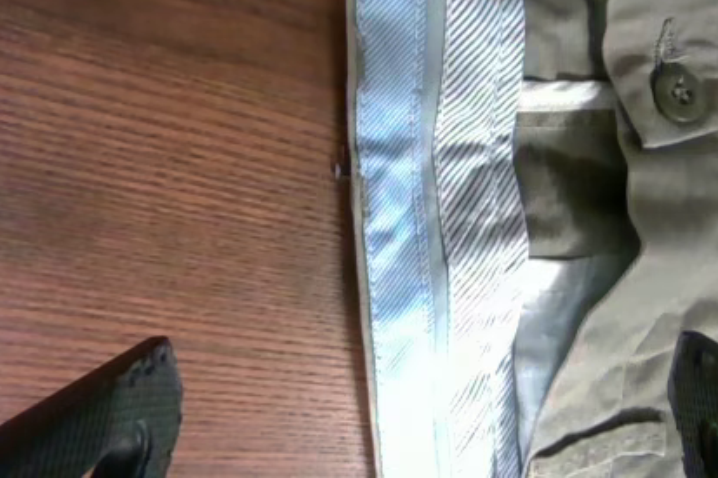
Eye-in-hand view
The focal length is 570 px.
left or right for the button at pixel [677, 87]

Right

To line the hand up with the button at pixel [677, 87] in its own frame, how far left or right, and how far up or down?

Right 70mm, then up 22mm

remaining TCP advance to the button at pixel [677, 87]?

82mm

